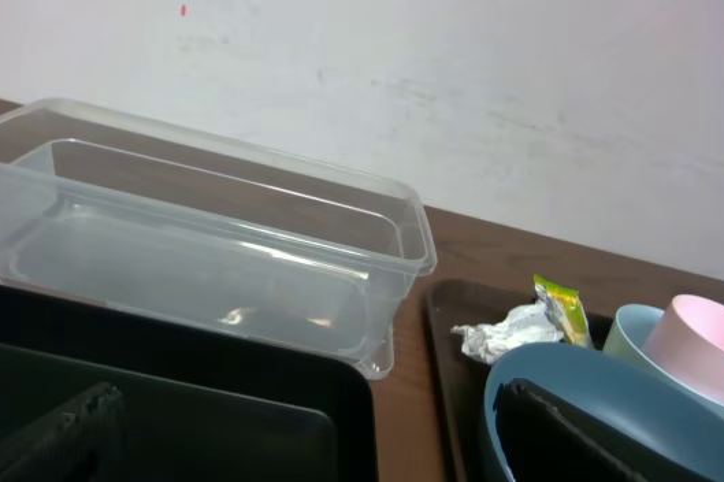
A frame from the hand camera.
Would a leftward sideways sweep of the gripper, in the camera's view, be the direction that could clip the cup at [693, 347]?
no
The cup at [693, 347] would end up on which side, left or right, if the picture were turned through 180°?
left
